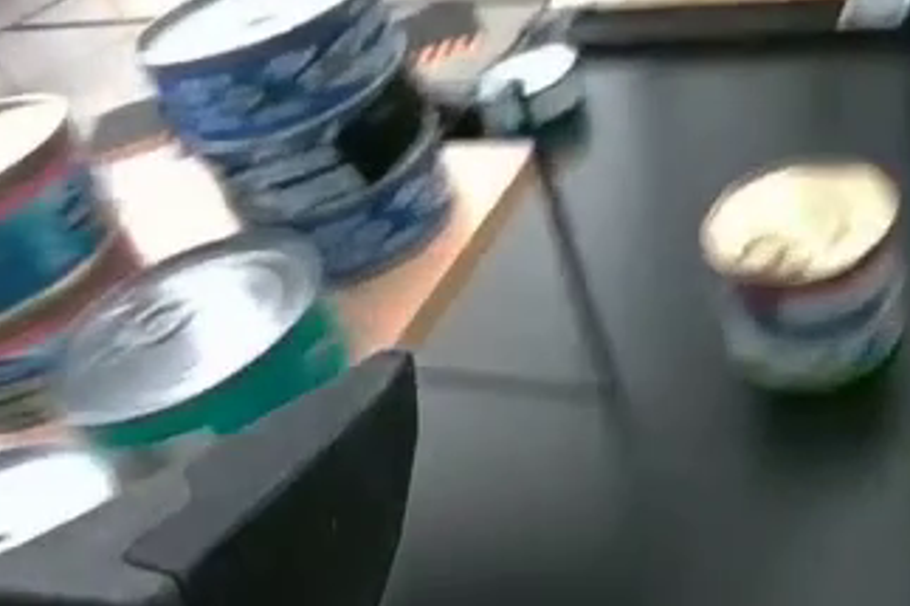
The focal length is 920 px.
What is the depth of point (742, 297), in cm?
42.0
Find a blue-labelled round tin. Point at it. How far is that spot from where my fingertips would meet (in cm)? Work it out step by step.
Where the fingertips would meet: at (678, 387), depth ≈ 11.0 cm
Blue-labelled round tin: at (283, 40), depth ≈ 28.4 cm
Ahead = object depth − fingertip depth = 28.4 − 11.0 = 17.4 cm
Right of the fingertips ≈ -10.7 cm
Down from the fingertips ≈ -7.7 cm
Straight-line distance = √(ahead² + right² + down²) = √(17.4² + (-10.7)² + (-7.7)²) = 21.8 cm
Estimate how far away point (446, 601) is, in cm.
38.7
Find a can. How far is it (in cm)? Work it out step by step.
Position in the image: (801, 224)
Edges: (796, 165), (812, 390)
Apparent size = √((812 − 796)² + (390 − 165)²) = 226 px
Actual size ≈ 11.0 cm
Depth = focal length × actual size ÷ apparent size = 920 × 11.0 ÷ 226 = 44.8 cm
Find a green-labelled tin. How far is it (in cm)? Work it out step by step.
Position in the image: (207, 345)
Edges: (57, 392), (327, 302)
Apparent size = √((327 − 57)² + (392 − 302)²) = 285 px
Actual size ≈ 8.0 cm
Depth = focal length × actual size ÷ apparent size = 920 × 8.0 ÷ 285 = 25.8 cm
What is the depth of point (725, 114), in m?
0.67
